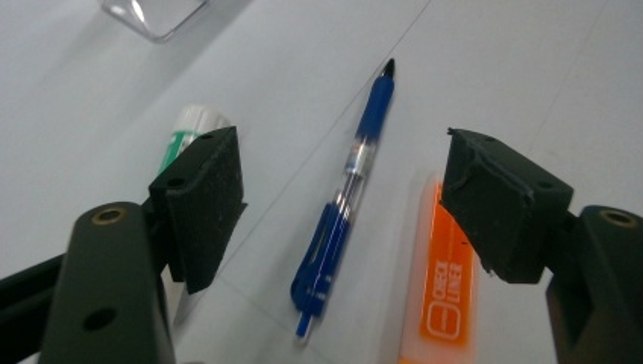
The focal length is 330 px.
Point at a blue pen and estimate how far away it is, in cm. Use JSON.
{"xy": [345, 205], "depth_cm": 15.1}
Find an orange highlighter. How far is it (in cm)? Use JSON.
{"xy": [443, 296], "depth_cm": 12.8}
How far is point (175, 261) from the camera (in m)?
0.079
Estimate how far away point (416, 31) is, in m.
0.199
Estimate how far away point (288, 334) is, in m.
0.139
